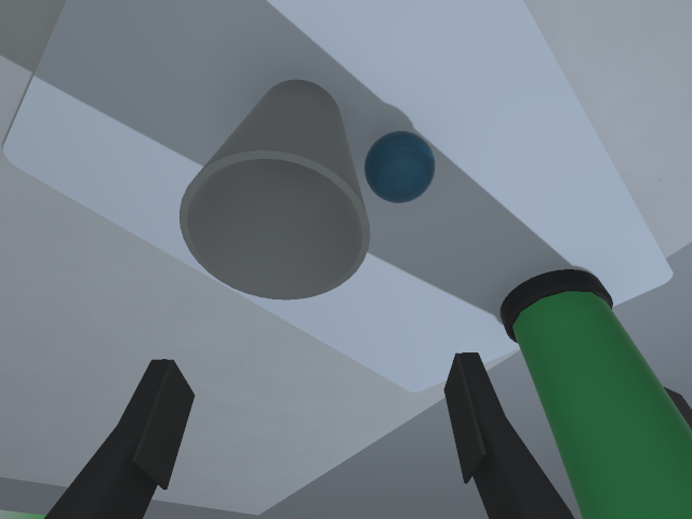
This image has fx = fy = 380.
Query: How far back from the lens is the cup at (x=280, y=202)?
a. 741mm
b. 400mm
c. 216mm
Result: c
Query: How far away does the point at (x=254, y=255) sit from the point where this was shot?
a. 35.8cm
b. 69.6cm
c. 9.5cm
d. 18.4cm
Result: d
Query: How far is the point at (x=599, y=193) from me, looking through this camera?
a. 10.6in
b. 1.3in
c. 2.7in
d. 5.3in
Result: a
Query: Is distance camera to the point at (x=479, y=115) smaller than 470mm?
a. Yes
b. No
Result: a
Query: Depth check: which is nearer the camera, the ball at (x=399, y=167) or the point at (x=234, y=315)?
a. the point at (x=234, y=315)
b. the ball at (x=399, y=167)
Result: b
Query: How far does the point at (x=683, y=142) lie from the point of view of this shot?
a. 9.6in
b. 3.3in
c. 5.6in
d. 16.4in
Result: a
